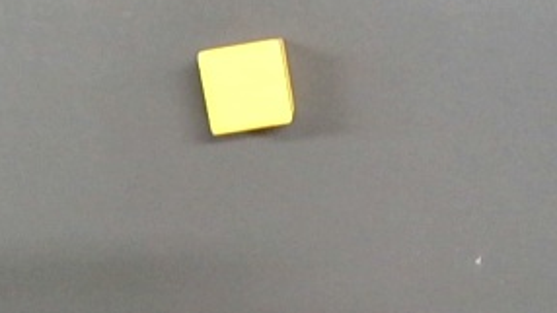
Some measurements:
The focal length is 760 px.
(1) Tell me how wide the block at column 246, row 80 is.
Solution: Something like 5.1 centimeters.
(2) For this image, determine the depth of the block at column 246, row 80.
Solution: Roughly 44.8 centimeters from the viewpoint.
